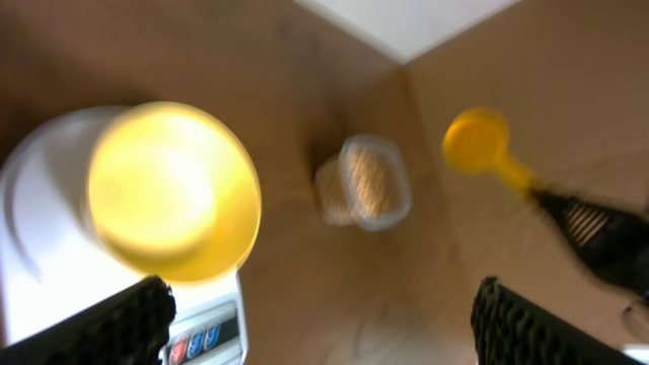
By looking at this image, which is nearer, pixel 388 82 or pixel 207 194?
pixel 207 194

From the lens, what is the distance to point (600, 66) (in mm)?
696

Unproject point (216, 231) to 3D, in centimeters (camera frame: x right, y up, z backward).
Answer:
(-8.9, -3.9, -26.4)

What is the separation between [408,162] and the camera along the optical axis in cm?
77.5

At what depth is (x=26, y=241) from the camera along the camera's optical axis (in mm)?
181

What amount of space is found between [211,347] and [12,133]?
8.15 inches

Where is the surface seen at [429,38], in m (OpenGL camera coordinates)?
(0.273, 0.388, -0.878)

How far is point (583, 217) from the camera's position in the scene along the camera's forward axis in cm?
30.0

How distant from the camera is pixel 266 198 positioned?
383 millimetres

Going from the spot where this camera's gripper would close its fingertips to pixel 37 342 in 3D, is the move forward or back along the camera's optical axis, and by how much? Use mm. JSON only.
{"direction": "back", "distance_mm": 37}

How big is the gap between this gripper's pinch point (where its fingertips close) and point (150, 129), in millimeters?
175

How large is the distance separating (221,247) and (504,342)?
0.209m

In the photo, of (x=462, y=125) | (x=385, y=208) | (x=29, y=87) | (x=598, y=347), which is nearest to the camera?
(x=598, y=347)

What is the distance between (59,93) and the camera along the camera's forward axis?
24.3 centimetres

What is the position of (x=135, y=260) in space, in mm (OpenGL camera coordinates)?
(-125, -50, -213)

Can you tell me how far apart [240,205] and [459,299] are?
72.3 cm

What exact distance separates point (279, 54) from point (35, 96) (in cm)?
31.5

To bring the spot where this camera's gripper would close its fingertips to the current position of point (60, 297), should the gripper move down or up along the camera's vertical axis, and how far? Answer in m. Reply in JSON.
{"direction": "down", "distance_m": 0.034}

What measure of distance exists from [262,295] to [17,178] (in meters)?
0.224

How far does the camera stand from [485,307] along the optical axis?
0.313ft

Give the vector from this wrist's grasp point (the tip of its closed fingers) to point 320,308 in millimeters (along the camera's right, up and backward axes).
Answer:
(-7, -121, -310)

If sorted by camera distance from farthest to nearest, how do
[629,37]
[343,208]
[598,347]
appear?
[629,37]
[343,208]
[598,347]

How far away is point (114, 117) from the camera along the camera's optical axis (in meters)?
0.236

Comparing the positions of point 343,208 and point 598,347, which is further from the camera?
point 343,208

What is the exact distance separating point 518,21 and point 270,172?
2.507 feet

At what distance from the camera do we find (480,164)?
0.368m

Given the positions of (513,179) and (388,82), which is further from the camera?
(388,82)
